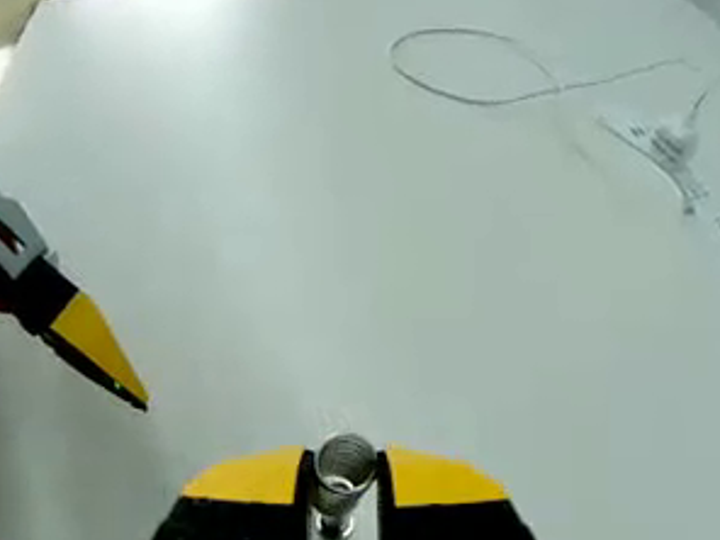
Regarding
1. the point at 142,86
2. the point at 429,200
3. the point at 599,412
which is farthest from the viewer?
the point at 142,86

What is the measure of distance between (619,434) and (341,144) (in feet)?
0.894

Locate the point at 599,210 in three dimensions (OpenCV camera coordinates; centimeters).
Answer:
(17.9, -4.1, 35.2)

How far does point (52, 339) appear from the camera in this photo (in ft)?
0.542

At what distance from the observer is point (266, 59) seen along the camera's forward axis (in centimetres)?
44.7

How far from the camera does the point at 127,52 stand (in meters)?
0.445

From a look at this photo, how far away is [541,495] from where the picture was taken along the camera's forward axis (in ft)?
0.728

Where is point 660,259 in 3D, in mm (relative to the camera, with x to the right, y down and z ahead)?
(217, -2, 326)

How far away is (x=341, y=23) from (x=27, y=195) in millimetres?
369

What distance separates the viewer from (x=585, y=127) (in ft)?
1.380

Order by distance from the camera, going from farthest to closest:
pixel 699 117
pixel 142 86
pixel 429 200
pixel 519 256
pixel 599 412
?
pixel 699 117 > pixel 142 86 > pixel 429 200 > pixel 519 256 > pixel 599 412

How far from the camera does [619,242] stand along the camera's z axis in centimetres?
33.2

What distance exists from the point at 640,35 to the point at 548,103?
1.079 ft

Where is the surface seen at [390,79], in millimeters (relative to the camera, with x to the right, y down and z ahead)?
(28, -171, 438)

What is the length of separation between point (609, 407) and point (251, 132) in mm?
310

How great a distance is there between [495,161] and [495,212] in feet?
0.187

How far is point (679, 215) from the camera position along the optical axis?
14.09 inches

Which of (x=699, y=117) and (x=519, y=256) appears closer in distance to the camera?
(x=519, y=256)

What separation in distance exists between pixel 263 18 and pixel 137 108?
203mm

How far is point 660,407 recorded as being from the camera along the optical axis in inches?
9.93

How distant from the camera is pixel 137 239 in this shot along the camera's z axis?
0.298 metres

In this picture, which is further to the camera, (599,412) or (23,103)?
(23,103)

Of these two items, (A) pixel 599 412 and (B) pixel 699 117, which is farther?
(B) pixel 699 117
